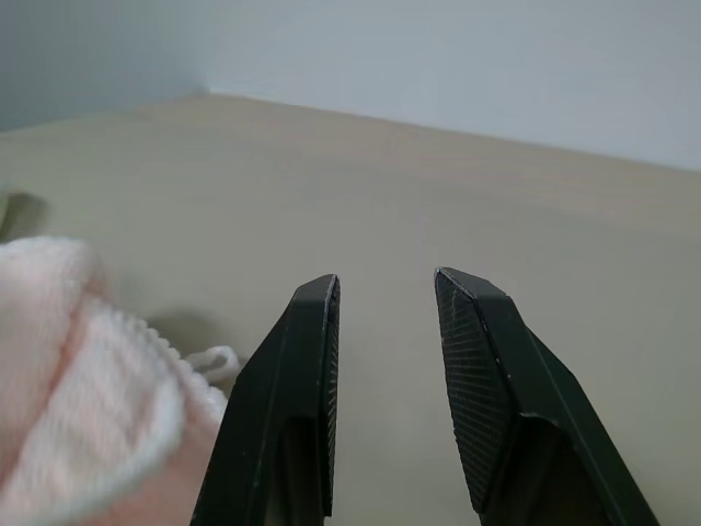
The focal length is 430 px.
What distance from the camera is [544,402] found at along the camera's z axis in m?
0.06

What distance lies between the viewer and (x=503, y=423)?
61mm

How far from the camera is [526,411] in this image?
0.06 meters

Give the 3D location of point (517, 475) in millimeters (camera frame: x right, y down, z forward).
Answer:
(25, 31, 63)

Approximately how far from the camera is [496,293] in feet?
0.26

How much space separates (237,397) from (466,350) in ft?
0.13

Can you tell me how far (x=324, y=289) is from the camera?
0.08 m

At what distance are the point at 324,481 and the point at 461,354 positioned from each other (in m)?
0.03

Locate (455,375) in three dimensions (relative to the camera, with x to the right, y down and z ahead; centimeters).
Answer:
(2.2, 2.2, 8.4)

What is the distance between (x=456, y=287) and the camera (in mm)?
85

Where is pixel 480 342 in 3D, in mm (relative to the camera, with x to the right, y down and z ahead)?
(22, 13, 70)

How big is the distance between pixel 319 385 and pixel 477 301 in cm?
3.1

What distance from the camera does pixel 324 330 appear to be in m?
0.07

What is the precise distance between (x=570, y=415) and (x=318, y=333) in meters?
0.04

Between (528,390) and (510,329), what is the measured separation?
12mm

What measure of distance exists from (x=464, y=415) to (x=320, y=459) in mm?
29

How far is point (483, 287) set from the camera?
0.267 feet

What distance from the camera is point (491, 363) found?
0.07m
